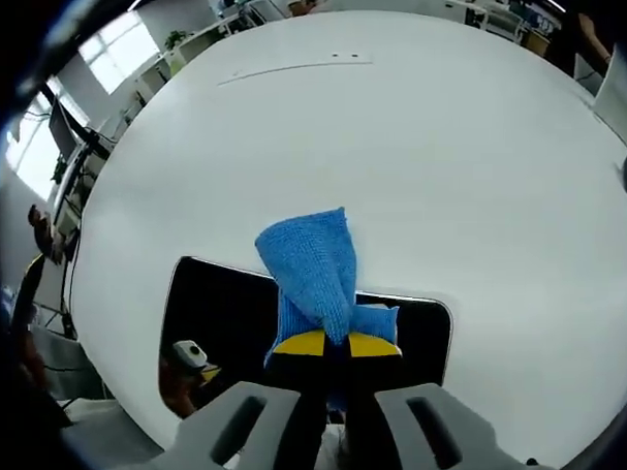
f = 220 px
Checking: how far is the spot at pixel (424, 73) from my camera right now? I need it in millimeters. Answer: About 223 mm.
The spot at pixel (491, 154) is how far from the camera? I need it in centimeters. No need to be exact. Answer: About 16 cm.
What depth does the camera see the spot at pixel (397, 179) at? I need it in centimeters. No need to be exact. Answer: About 16 cm.
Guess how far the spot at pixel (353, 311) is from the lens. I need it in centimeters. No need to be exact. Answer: About 11 cm.
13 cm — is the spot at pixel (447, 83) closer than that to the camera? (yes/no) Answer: No.
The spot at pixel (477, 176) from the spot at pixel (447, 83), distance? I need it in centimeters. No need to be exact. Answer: About 18 cm.
